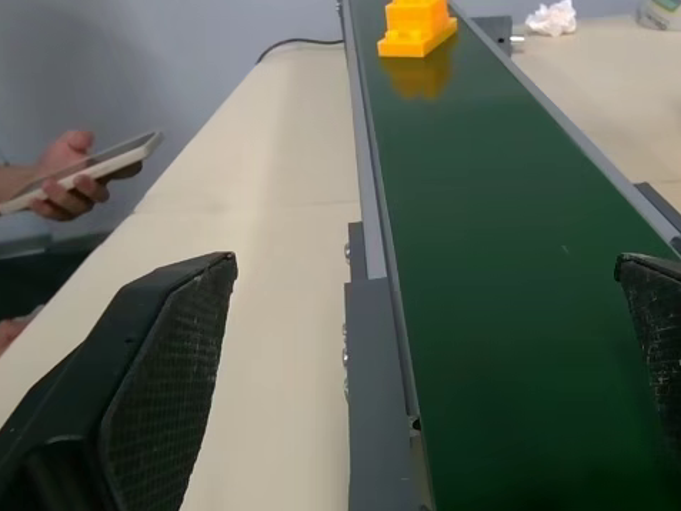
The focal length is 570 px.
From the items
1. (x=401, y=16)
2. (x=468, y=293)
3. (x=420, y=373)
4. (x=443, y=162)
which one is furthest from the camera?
(x=401, y=16)

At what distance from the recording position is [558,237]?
0.532 ft

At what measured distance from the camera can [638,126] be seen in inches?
14.66

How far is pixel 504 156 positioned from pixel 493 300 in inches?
3.30

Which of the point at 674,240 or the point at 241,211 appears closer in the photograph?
the point at 674,240

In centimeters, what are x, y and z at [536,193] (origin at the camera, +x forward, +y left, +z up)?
(18.4, -6.5, 2.1)

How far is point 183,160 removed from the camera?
0.449 metres

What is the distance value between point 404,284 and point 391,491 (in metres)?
0.064

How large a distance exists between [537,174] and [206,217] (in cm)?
22.6

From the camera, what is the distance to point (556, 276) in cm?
14.8

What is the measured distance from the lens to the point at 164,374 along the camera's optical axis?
0.074 metres

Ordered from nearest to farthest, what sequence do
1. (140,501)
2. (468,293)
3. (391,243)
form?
(140,501) < (468,293) < (391,243)

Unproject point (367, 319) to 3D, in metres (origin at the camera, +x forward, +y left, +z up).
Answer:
(0.143, -0.007, -0.016)

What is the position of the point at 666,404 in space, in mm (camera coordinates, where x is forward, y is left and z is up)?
(87, -51, -24)

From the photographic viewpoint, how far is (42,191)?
2.187 ft

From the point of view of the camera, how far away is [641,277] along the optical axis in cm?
9.5

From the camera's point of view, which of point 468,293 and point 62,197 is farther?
point 62,197

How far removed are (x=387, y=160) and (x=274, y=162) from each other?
0.211m

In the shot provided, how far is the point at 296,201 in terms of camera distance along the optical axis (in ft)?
1.178

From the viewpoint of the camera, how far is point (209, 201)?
14.89 inches

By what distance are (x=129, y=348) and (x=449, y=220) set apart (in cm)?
12.5

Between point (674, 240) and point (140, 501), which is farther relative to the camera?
point (674, 240)
